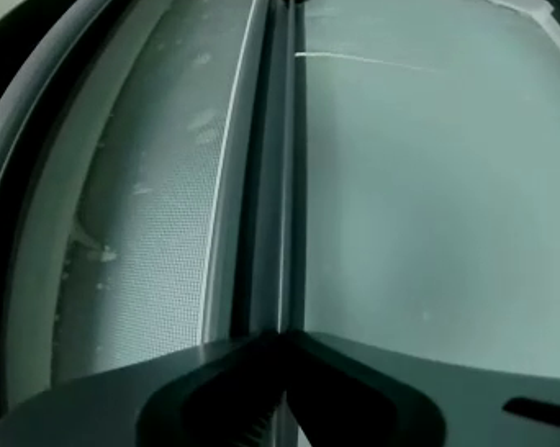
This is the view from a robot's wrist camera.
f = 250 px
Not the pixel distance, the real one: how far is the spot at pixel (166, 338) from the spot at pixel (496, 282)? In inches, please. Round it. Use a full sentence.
Taking depth into account, the spot at pixel (166, 338) and the spot at pixel (496, 282) are 10 inches apart.
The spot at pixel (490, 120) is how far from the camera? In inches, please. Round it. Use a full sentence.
The distance between the lens and the spot at pixel (490, 120) is 8 inches.
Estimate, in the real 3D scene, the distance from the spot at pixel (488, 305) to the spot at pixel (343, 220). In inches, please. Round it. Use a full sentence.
The distance from the spot at pixel (488, 305) to the spot at pixel (343, 220) is 5 inches.
